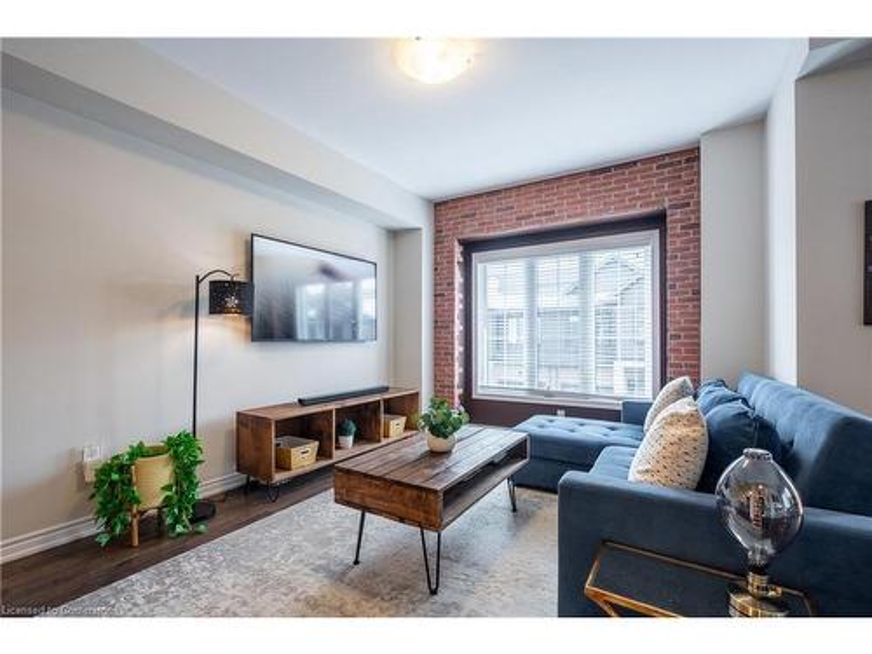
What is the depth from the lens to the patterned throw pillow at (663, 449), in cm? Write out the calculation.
Edge pixels: (683, 398), (683, 489)
True size across the view ≈ 33.5 cm
Size in the image = 489 − 398 = 91 px
Focal length ≈ 400 px
Depth = focal length × true size ÷ size in the image = 400 × 33.5 ÷ 91 = 147.3 cm
